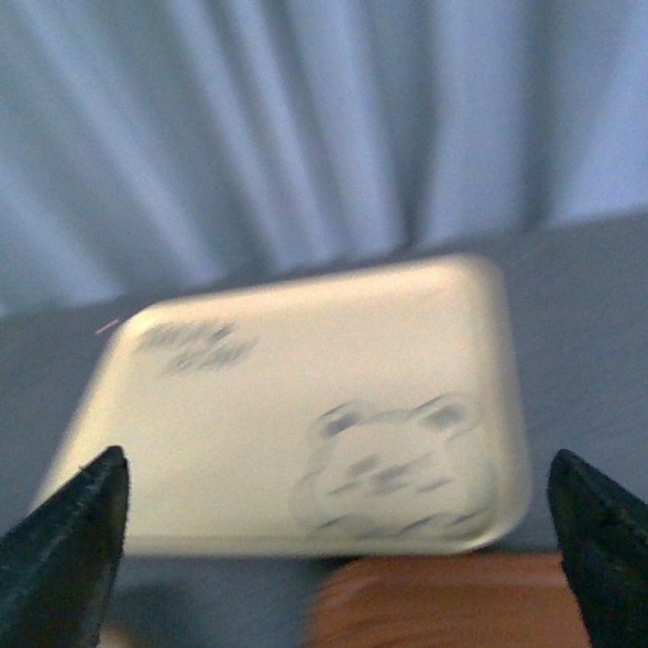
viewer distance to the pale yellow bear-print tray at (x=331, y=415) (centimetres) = 39
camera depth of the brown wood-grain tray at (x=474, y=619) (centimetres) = 28
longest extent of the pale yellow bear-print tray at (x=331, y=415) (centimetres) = 33
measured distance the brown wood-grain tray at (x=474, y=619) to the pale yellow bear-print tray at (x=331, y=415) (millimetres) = 150
